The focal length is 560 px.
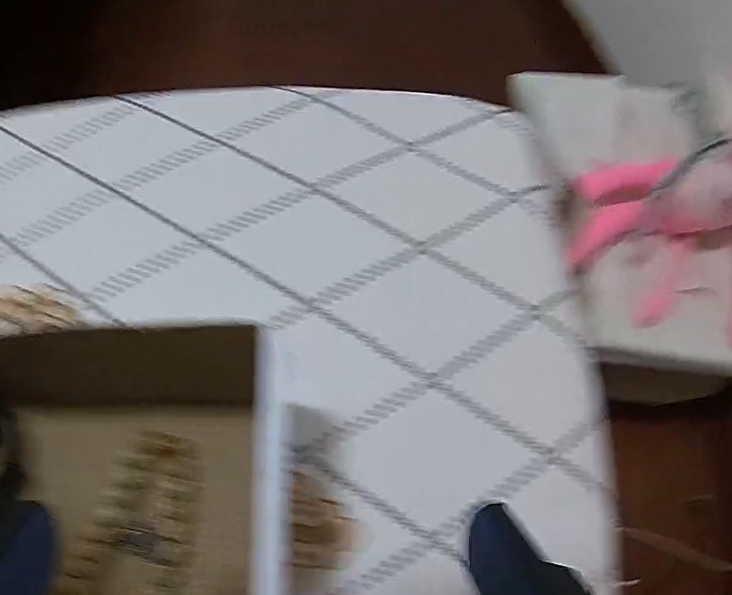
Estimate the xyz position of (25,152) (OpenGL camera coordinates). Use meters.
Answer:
(-0.196, 0.092, -0.279)

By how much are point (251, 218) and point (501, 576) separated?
212mm

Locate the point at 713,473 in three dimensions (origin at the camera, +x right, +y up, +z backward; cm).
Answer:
(52.4, -23.3, -67.4)

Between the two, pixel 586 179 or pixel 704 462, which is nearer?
pixel 586 179

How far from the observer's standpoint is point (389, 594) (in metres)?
0.192

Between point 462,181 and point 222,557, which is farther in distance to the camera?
point 462,181

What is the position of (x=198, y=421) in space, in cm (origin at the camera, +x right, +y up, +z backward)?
(-6.7, -5.0, -21.4)

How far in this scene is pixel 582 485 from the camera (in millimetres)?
220

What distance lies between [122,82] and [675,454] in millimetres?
1114

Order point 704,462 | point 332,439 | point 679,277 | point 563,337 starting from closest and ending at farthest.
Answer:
point 332,439
point 563,337
point 679,277
point 704,462

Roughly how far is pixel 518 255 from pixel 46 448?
236 mm

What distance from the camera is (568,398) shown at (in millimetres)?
238

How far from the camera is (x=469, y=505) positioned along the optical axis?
21.2cm

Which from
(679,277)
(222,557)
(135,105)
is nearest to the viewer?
(222,557)

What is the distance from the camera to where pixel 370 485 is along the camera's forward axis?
212mm

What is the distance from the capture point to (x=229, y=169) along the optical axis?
28.0 cm

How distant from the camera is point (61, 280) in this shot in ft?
0.791

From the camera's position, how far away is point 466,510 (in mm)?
211

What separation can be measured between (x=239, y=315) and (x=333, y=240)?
5.8cm

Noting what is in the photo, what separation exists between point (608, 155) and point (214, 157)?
56.0cm

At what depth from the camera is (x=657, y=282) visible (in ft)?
1.929

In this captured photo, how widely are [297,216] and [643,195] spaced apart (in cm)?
51.3

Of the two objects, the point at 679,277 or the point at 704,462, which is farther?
the point at 704,462
